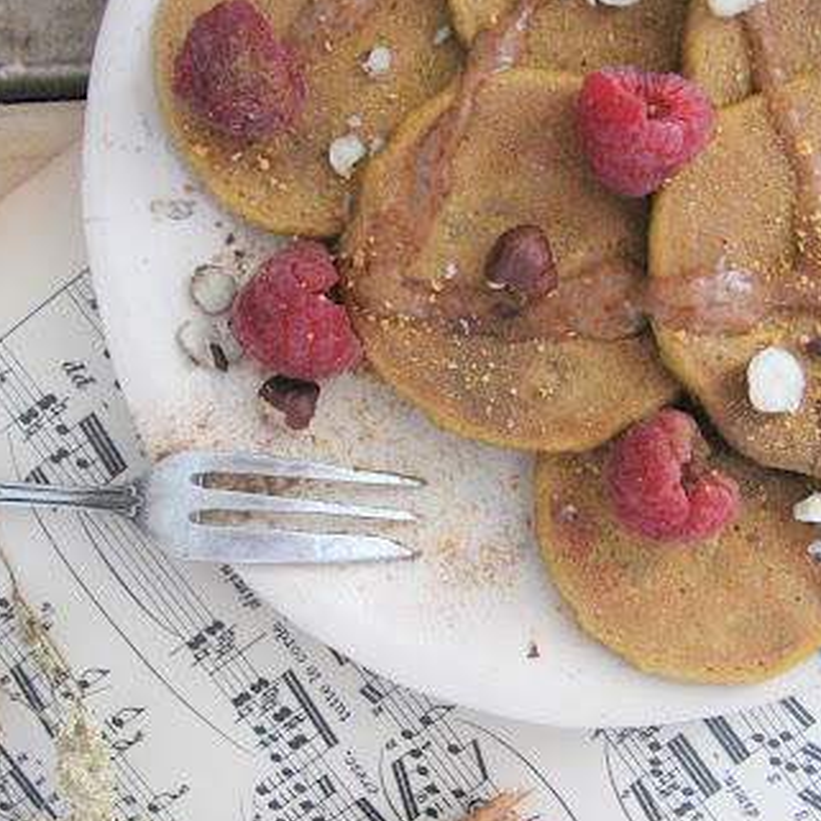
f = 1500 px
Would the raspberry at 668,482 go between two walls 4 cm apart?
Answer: yes
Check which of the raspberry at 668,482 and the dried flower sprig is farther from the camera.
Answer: the dried flower sprig
